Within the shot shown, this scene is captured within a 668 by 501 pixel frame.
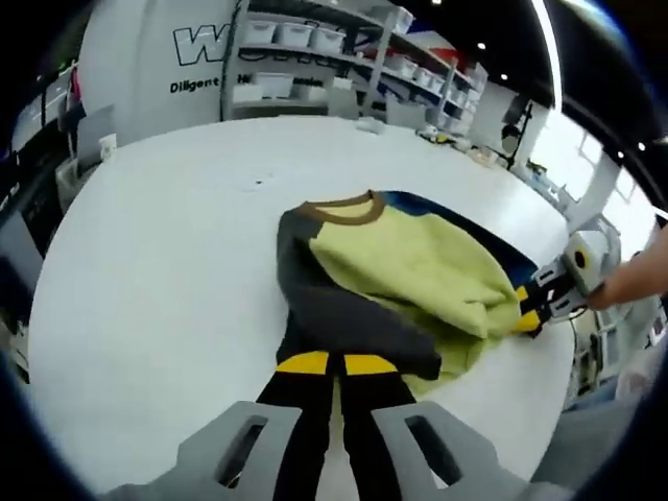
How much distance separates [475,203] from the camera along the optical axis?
1.639ft

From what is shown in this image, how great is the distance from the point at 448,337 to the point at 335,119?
40.74 inches

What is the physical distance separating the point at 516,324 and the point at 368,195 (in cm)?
30.3

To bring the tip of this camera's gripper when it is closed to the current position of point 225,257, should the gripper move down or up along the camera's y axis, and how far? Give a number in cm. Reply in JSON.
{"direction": "up", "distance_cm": 4.2}

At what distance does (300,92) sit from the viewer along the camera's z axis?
1915 millimetres

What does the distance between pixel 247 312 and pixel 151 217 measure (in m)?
0.23

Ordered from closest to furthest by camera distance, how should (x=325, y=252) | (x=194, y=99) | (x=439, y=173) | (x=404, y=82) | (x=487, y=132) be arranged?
1. (x=325, y=252)
2. (x=439, y=173)
3. (x=194, y=99)
4. (x=404, y=82)
5. (x=487, y=132)

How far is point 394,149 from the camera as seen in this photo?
68.9cm

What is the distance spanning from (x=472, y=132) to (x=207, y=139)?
5.36 meters

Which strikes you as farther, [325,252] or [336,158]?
[336,158]

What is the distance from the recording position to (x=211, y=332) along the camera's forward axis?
161mm

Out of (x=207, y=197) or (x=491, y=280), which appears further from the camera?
(x=207, y=197)

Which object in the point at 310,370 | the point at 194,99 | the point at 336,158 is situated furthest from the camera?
the point at 194,99

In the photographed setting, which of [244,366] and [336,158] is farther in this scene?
[336,158]

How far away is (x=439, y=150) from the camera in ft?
3.01

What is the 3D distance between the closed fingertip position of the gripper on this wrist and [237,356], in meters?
0.09

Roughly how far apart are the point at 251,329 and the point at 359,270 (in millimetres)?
111

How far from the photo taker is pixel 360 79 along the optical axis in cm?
236.6

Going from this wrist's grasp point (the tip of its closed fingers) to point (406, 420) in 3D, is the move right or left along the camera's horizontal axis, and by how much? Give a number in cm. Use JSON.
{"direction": "right", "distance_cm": 2.4}

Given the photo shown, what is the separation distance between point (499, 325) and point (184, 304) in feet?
1.10

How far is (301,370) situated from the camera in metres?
0.09

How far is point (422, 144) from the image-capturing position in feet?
2.97

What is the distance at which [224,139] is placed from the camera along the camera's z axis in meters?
0.51

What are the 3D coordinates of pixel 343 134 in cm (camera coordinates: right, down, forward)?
(2.0, -41.2, 71.3)

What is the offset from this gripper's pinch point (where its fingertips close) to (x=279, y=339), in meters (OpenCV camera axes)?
(-0.047, 0.025, 0.048)

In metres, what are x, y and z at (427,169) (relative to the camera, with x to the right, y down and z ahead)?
(0.268, -0.242, 0.599)

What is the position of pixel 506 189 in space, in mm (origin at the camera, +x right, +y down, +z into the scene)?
(777, -280, 778)
